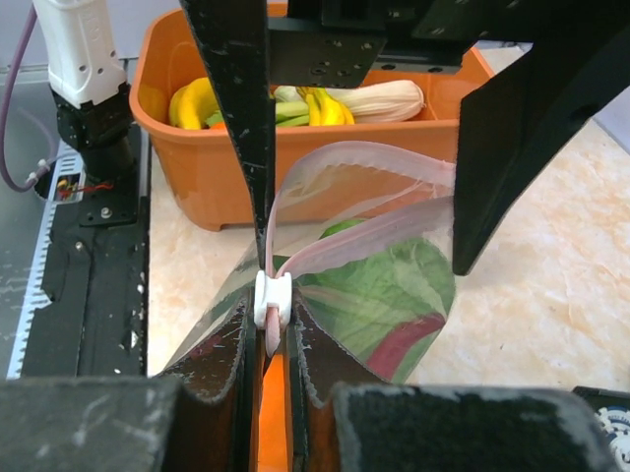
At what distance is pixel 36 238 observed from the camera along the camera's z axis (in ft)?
1.615

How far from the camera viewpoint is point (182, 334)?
435 mm

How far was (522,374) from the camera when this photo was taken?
436mm

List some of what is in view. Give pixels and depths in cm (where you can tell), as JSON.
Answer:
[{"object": "zipper", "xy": [360, 152]}, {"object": "orange tub", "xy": [203, 167], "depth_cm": 41.9}]

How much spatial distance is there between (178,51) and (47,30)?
7.48 inches

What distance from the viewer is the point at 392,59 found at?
0.169 metres

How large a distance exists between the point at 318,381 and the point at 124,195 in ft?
1.755

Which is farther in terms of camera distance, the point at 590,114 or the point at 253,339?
the point at 590,114

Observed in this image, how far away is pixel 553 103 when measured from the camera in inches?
5.02

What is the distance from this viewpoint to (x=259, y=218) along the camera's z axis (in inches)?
6.25

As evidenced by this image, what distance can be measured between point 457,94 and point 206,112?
0.320m

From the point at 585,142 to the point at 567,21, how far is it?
66.7cm

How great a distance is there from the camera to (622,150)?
0.677m

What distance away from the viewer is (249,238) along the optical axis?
0.521 metres

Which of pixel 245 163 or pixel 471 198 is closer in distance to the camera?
pixel 245 163

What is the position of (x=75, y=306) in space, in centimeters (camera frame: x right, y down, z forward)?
(-25.8, 7.6, 43.9)

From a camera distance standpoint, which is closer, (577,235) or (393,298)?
(393,298)

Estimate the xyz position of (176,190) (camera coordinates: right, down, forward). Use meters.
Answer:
(-0.157, -0.052, 0.473)
